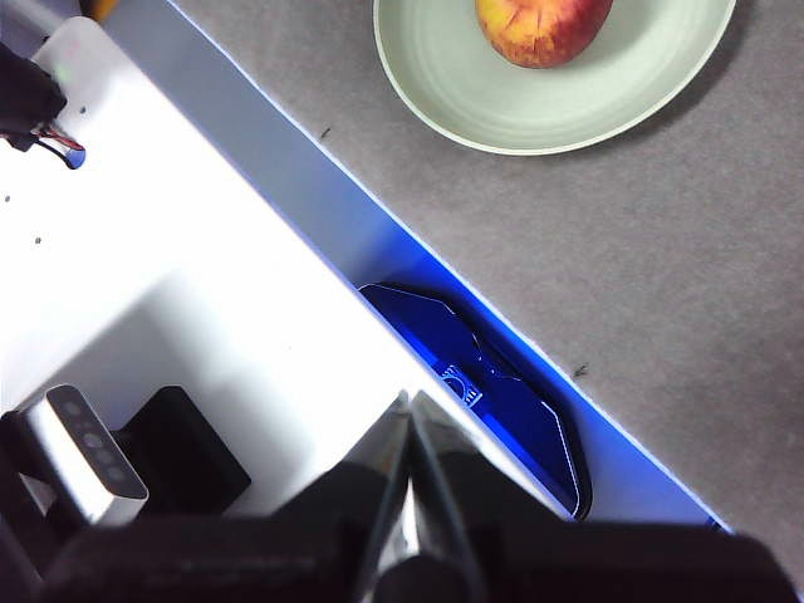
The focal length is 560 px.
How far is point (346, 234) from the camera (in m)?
1.212
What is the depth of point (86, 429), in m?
0.310
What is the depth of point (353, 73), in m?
0.370
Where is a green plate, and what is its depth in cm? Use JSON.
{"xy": [478, 96], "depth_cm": 34.3}
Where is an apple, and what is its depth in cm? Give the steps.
Location: (543, 27)
Edge pixels: (484, 33), (596, 33)
Apparent size = 596 - 484 = 112 px
Real size ≈ 5.8 cm
Distance from the camera = focal length · real size / apparent size = 560 · 5.8 / 112 = 29.0 cm
